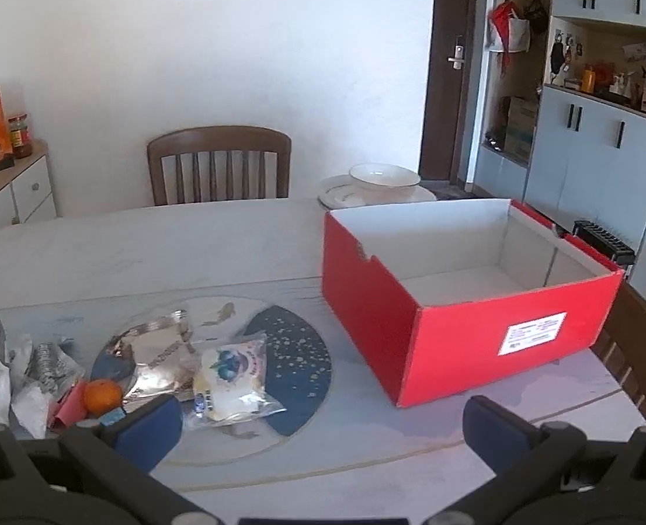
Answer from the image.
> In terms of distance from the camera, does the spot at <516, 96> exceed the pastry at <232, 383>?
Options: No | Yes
Yes
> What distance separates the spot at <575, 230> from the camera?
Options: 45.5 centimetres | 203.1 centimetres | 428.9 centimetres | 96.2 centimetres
203.1 centimetres
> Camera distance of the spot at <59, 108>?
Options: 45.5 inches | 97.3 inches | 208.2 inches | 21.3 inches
45.5 inches
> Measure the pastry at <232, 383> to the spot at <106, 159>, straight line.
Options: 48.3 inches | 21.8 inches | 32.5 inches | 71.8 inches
48.3 inches
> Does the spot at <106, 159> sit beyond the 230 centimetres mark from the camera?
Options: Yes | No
No
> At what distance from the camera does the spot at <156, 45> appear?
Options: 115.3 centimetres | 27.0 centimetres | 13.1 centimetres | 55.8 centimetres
115.3 centimetres
